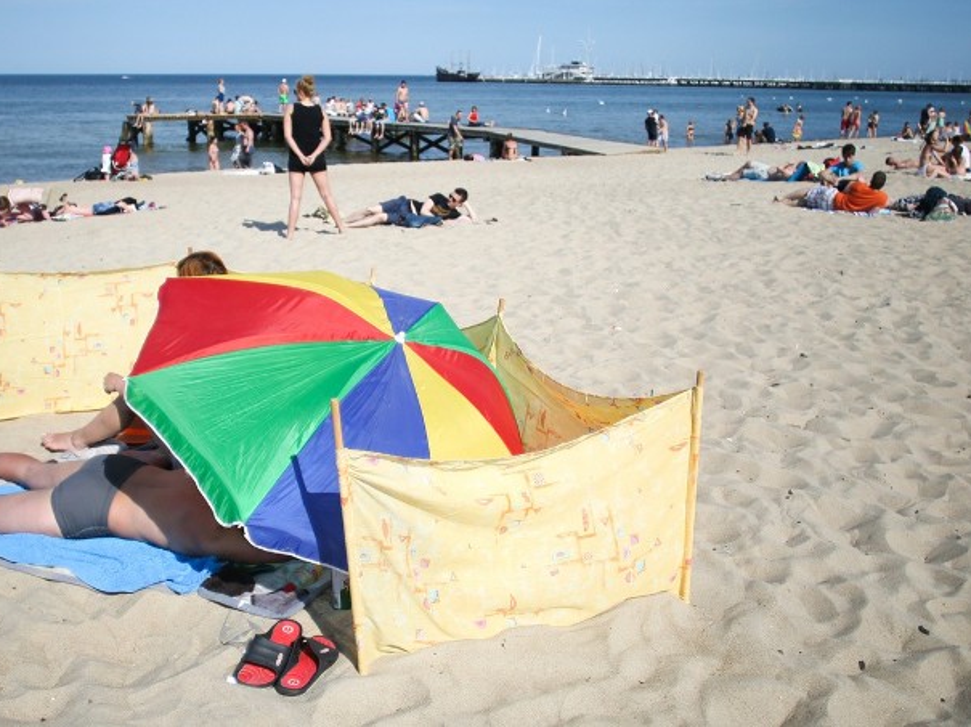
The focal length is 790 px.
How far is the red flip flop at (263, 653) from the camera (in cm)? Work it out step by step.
Edge pixels: (289, 619), (252, 687)
Actual span: about 25.8 cm
Span in the image = sqrt((289 - 252)^2 + (687 - 619)^2) = 77 px
Distance from the camera = focal length * actual span / span in the image = 790 * 25.8 / 77 = 264.7 cm
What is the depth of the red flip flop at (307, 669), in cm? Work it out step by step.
Edge pixels: (323, 636), (290, 696)
Actual span: about 23.3 cm
Span in the image = sqrt((323 - 290)^2 + (696 - 636)^2) = 68 px
Distance from the camera = focal length * actual span / span in the image = 790 * 23.3 / 68 = 270.7 cm
